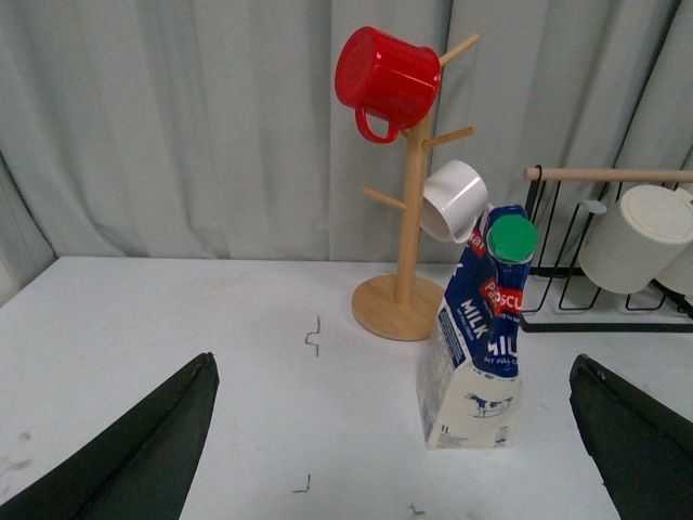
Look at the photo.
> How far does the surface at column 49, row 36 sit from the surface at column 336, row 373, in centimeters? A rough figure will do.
About 47 cm.
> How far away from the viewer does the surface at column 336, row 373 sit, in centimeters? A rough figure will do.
Around 45 cm.
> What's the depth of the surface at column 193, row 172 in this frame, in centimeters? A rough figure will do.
Estimated at 55 cm.
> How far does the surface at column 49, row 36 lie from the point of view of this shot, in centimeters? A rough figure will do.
Depth: 46 cm.
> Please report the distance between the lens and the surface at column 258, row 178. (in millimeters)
The depth is 543 mm.
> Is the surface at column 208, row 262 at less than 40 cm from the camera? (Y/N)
N
